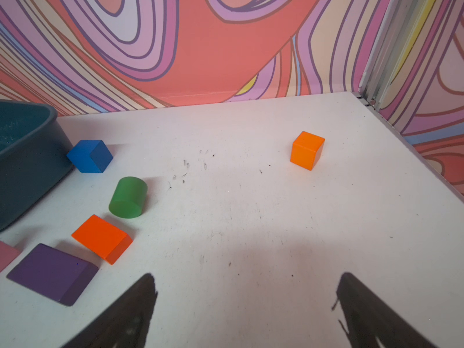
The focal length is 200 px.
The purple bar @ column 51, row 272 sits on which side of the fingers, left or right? Looks like left.
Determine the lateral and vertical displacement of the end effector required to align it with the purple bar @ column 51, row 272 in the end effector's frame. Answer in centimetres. The gripper should go 16.7 cm to the left and 5.6 cm down.
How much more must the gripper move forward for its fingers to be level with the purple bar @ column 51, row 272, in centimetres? The purple bar @ column 51, row 272 is 4.9 cm ahead.
